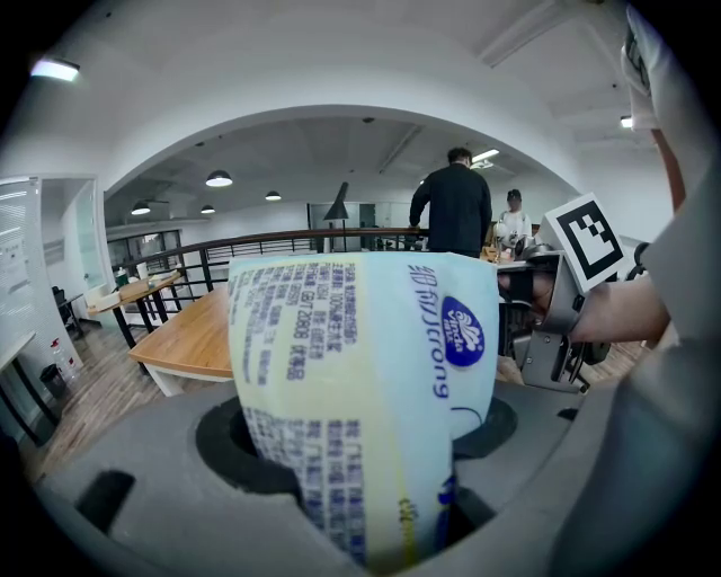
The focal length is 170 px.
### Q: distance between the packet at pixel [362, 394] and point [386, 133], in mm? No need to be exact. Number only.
5095

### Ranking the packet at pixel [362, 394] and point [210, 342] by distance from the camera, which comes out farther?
point [210, 342]

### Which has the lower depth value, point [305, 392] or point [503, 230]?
point [305, 392]

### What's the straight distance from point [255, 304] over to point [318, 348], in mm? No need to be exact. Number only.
33

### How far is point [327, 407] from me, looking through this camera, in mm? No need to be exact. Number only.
48

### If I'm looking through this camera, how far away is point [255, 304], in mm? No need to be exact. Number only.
63

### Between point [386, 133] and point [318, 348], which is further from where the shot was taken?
point [386, 133]

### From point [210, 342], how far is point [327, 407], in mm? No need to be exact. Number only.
501

